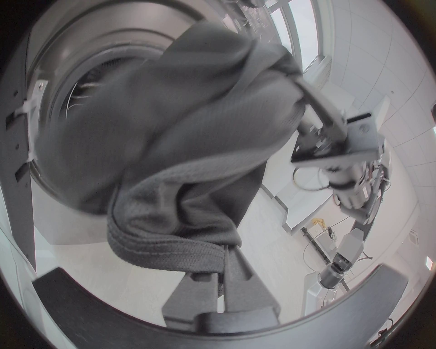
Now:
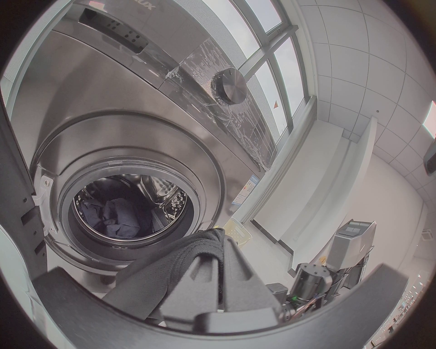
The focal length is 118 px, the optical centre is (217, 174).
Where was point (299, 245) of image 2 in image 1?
[294, 203]
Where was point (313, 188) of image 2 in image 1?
hidden
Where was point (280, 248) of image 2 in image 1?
[276, 204]
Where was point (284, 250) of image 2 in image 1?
[279, 207]
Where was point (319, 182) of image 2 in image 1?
hidden
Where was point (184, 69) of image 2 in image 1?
out of view
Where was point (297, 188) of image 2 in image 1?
hidden
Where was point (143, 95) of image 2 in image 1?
out of view
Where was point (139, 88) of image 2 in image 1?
out of view
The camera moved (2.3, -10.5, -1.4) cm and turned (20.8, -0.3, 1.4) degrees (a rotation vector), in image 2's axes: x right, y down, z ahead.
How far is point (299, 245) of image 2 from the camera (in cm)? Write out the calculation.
Same point in image 1: (294, 203)
Lens distortion: too large to triangulate
Estimated depth ≈ 183.0 cm
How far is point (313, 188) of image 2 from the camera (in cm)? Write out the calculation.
Same point in image 1: hidden, so can't triangulate
Estimated depth ≈ 188.4 cm
